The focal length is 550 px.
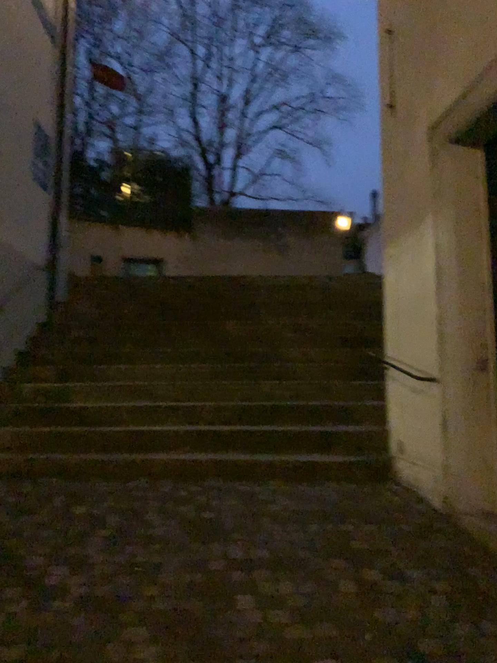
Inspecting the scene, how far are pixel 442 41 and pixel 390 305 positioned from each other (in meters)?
1.59

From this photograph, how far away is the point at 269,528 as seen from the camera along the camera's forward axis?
9.38 ft

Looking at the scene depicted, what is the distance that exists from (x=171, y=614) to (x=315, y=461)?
204cm

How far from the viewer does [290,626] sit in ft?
6.64

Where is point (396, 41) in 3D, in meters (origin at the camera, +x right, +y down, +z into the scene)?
(0.99, -1.89, 3.69)

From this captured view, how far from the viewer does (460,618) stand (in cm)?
208

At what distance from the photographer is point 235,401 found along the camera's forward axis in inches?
193

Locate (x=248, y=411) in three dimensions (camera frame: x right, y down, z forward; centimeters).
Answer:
(1, 75, 472)

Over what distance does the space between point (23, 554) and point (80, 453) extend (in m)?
1.57

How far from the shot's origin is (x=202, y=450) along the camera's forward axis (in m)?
4.11

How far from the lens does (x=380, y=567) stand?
2451mm

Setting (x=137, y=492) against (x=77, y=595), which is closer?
(x=77, y=595)

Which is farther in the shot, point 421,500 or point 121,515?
point 421,500

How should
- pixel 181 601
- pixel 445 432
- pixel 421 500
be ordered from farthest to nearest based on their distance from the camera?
pixel 421 500 → pixel 445 432 → pixel 181 601

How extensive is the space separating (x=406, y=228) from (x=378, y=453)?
1682 millimetres

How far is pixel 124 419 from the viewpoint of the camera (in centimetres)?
456

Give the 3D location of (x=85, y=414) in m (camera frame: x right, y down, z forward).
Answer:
(-1.36, 0.76, 4.65)

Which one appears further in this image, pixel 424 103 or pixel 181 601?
pixel 424 103

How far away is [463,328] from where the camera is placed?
9.80ft

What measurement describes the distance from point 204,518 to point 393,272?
1.97 meters

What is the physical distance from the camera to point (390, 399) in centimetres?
378

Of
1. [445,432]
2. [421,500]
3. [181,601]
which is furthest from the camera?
[421,500]

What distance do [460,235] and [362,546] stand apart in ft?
5.67
